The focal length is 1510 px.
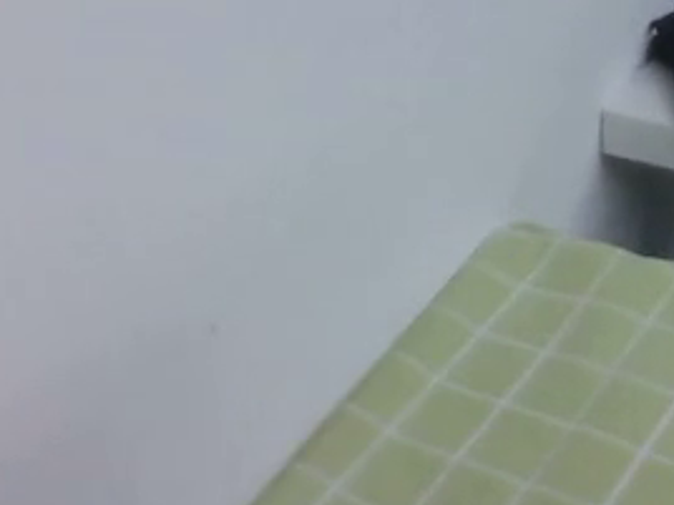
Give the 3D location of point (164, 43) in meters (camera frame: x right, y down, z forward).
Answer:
(-0.063, -0.077, 0.563)

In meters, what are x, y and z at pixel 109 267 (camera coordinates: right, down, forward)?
(-0.083, 0.005, 0.571)

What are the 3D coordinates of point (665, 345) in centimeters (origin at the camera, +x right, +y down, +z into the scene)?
(17.3, 5.0, 79.6)

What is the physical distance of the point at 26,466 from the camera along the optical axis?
56.0 cm

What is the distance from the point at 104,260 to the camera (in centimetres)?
56.8

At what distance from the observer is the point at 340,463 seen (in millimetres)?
729

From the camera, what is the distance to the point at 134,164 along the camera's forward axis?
568 mm

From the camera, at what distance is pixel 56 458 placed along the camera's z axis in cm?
57.4

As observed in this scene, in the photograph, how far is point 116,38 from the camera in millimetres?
541

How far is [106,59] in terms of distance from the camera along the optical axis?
539 millimetres

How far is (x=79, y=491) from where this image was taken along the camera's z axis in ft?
1.935

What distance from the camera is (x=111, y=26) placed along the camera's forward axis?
53.7 cm
